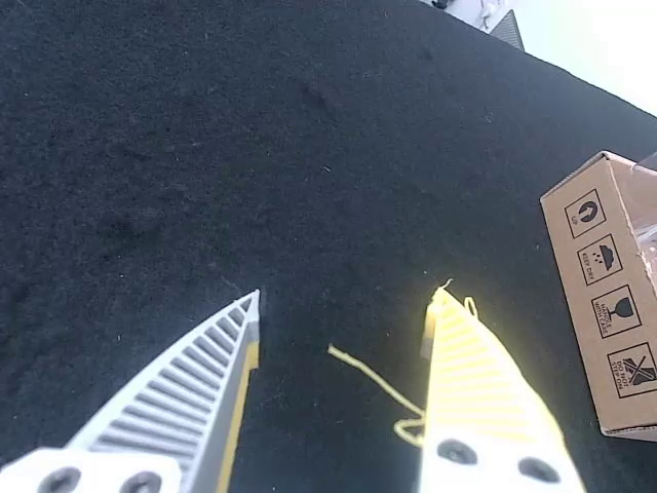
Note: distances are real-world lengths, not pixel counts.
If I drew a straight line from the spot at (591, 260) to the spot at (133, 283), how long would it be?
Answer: 0.250 m
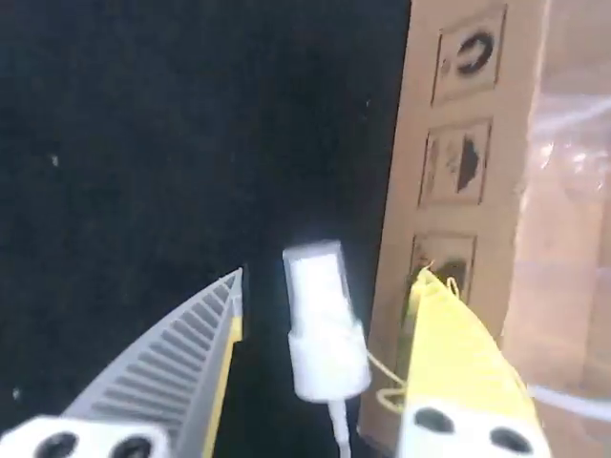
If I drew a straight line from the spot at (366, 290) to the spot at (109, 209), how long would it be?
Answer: 0.090 m
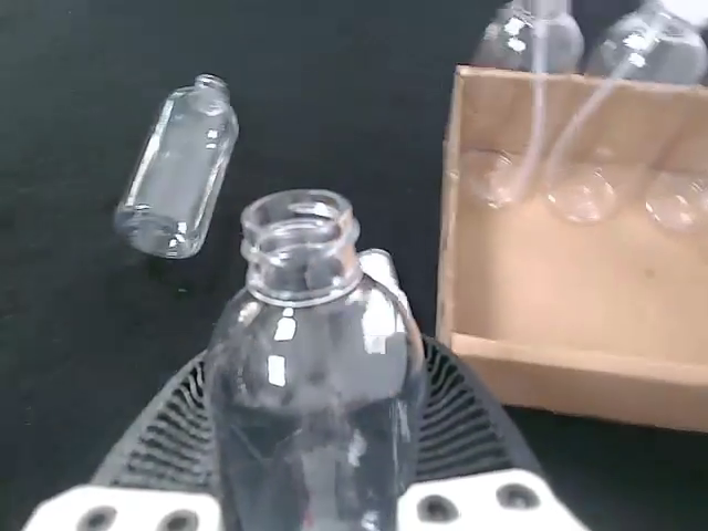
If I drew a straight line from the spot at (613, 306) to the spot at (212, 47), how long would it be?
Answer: 0.268 m
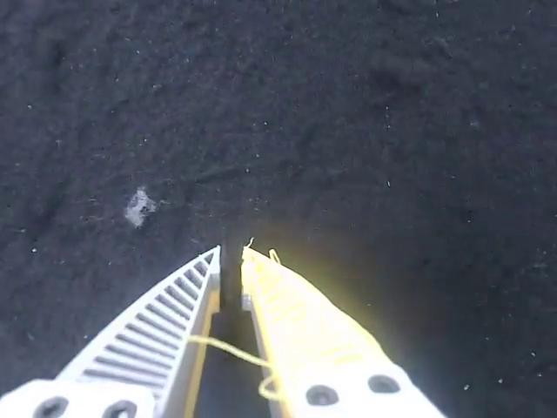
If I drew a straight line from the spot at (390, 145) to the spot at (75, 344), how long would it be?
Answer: 0.134 m
